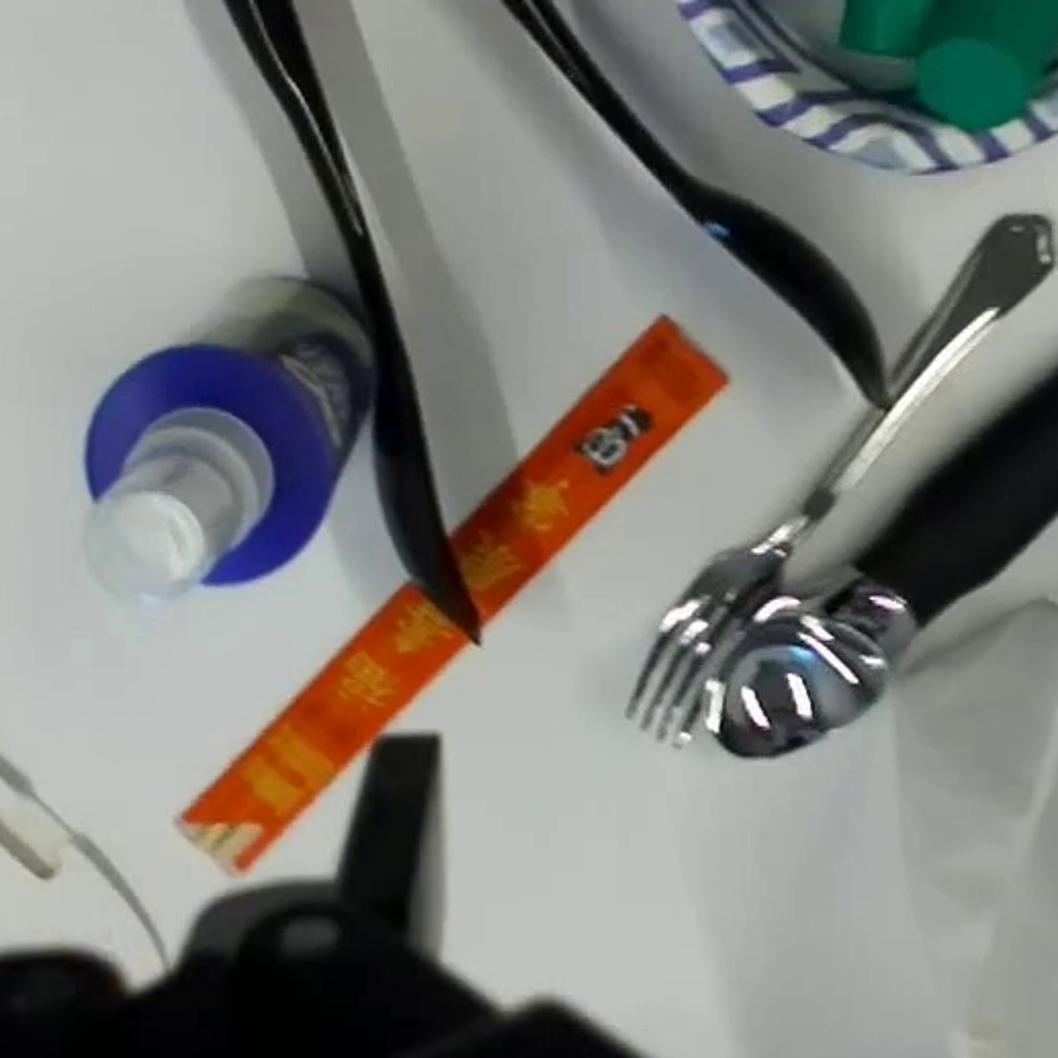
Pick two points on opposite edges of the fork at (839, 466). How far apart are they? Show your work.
Actual span: about 19.2 cm
Opposite edges: (643, 729), (1026, 216)
Apparent span = sqrt((1026 - 643)^2 + (729 - 216)^2) = 640 px
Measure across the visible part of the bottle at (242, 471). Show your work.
Actual span: about 5.0 cm
Opposite edges: (157, 353), (300, 552)
Apparent span = sqrt((300 - 157)^2 + (552 - 353)^2) = 245 px
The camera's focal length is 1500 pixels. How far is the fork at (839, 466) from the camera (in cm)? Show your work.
Distance from the camera = focal length * actual span / apparent span = 1500 * 19.2 / 640 = 45.0 cm
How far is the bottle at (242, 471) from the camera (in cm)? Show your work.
Distance from the camera = focal length * actual span / apparent span = 1500 * 5.0 / 245 = 30.6 cm
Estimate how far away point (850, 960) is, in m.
0.517
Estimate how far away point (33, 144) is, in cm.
42.4
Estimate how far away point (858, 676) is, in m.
0.456
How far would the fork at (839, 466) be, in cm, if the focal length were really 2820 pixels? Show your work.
Distance from the camera = focal length * actual span / apparent span = 2820 * 19.2 / 640 = 84.6 cm
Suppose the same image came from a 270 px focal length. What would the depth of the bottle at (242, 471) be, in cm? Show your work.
Distance from the camera = focal length * actual span / apparent span = 270 * 5.0 / 245 = 5.5 cm
